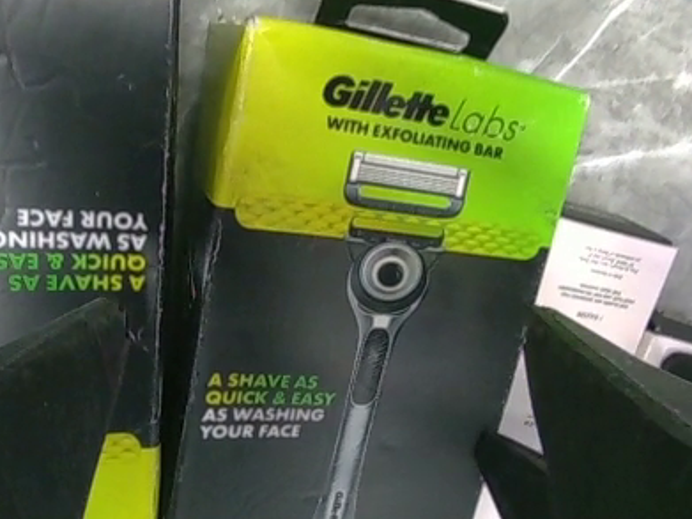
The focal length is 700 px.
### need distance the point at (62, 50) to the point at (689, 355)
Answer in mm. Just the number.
230

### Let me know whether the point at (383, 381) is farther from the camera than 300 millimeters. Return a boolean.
False

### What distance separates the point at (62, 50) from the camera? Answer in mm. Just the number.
142

